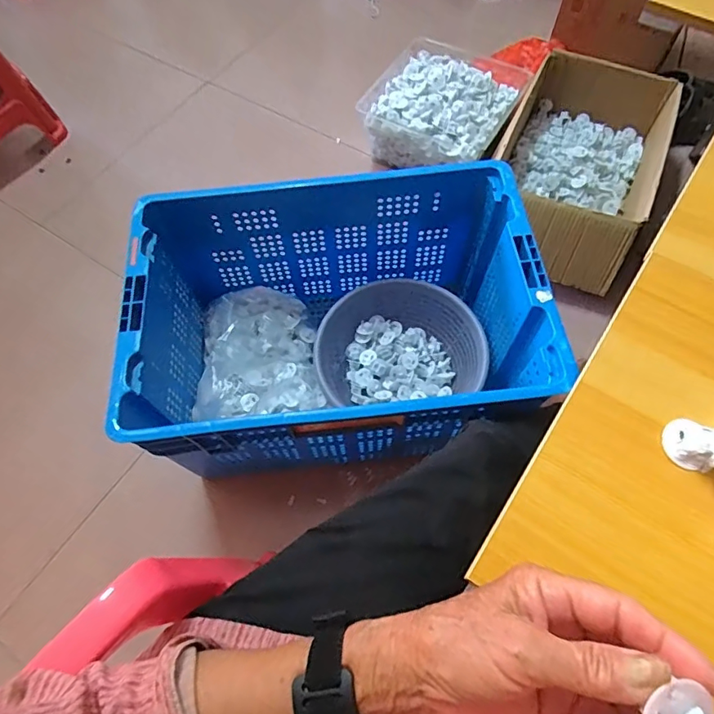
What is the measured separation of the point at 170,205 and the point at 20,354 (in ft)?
2.316

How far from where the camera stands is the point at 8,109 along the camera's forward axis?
114.5 cm

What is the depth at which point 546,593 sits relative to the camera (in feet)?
0.823

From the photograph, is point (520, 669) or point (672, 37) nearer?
point (520, 669)

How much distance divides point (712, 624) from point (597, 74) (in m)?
1.219

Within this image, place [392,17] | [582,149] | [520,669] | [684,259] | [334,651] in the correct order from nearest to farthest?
[520,669], [334,651], [684,259], [582,149], [392,17]

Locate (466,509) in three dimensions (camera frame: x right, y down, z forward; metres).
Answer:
(0.097, 0.135, 0.437)

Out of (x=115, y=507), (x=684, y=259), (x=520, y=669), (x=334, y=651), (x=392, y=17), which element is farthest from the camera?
(x=392, y=17)

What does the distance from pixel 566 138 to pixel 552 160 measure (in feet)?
0.263

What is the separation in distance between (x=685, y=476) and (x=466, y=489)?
0.179 m

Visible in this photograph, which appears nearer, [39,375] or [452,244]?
[452,244]

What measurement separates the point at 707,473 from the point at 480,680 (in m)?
0.206

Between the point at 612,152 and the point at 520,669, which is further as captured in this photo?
the point at 612,152

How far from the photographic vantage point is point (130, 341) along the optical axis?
25.67 inches

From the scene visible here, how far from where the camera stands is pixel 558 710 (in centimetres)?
25.3

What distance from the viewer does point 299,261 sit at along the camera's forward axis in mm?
920

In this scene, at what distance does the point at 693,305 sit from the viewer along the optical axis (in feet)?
1.237

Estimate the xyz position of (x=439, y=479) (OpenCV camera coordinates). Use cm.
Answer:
(7.9, 11.8, 47.2)

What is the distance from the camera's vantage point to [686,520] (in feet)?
1.016

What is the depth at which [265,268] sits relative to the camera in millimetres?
922

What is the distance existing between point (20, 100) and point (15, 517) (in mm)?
991

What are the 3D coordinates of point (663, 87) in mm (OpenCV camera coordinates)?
(686, -604, 1103)

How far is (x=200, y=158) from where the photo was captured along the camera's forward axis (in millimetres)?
1294
